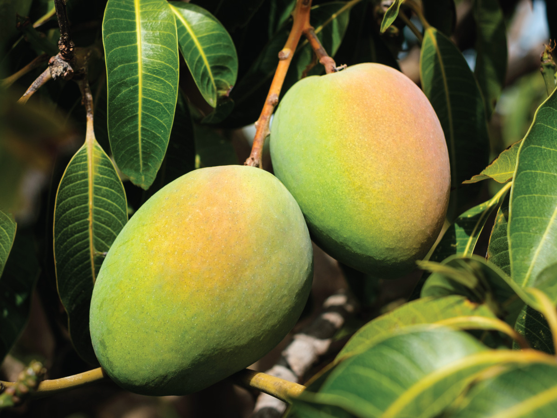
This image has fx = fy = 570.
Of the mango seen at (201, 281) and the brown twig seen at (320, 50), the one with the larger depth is the brown twig.
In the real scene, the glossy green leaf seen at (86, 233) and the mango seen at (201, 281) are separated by 9 cm, point to point.
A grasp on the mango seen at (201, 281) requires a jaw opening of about 10 cm.
